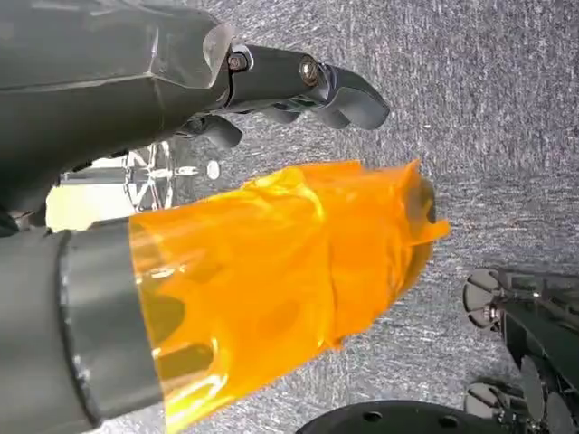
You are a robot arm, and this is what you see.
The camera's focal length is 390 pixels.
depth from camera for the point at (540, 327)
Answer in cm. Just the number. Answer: 39.3
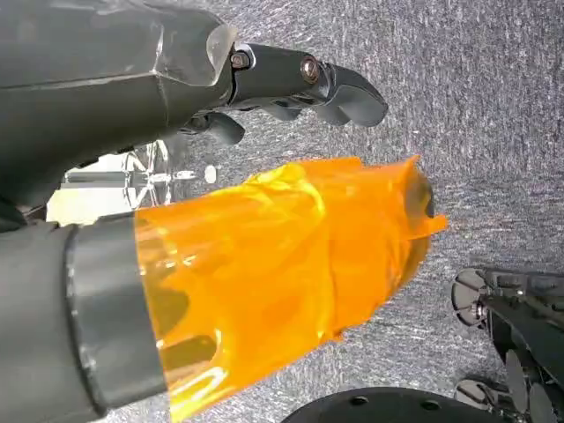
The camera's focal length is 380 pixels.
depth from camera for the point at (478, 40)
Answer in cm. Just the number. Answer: 55.3
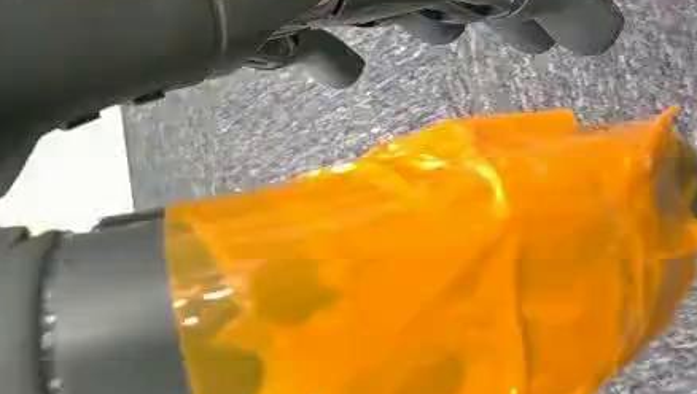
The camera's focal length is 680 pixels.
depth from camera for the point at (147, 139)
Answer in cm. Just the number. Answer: 130.4
